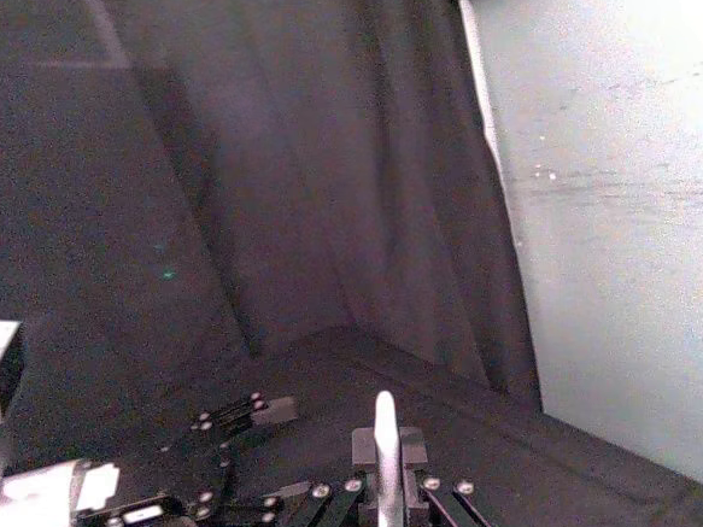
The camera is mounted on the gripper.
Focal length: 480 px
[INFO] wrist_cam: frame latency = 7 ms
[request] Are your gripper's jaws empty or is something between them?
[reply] Something slim and pale is between them.
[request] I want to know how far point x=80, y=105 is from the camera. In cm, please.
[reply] 63.3 cm
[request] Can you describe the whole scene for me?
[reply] Dark fabric hangs at the back and covers the surface below, with a scuffed light grey panel or wall on the right. At the bottom, my gripper has a narrow, rounded-tipped pale object between its jaws. A second black robotic gripper with visible screws reaches in from the lower left.
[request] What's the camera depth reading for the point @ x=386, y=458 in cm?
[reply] 14.1 cm
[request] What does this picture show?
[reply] It shows a gripper holding a slim, pale, upright object, with another dark robotic gripper to the left, in front of black cloth and a pale wall.
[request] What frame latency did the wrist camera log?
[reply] 7 ms
